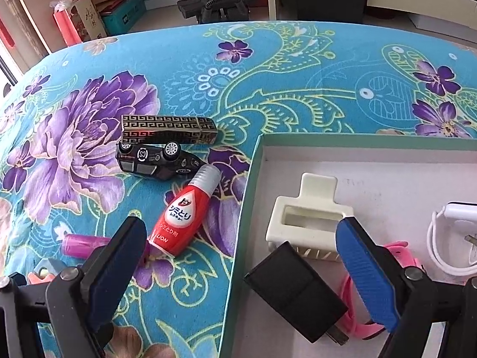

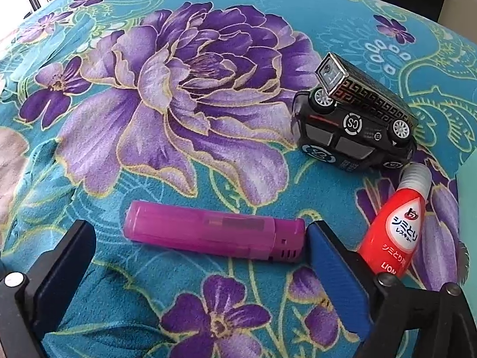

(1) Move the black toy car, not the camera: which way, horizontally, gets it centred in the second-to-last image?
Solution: Right.
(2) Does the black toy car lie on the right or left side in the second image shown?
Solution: Right.
